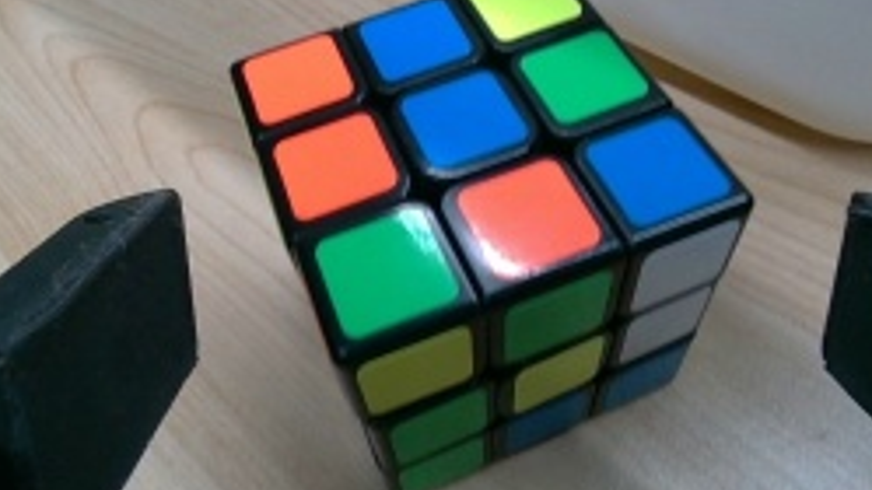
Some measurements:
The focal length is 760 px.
How far is the puzzle cube from me, looking through this camera?
A. 10cm
B. 18cm
Answer: A. 10cm
Looking at the picture, what's the actual width of the puzzle cube?
A. 13cm
B. 8cm
C. 5cm
Answer: C. 5cm
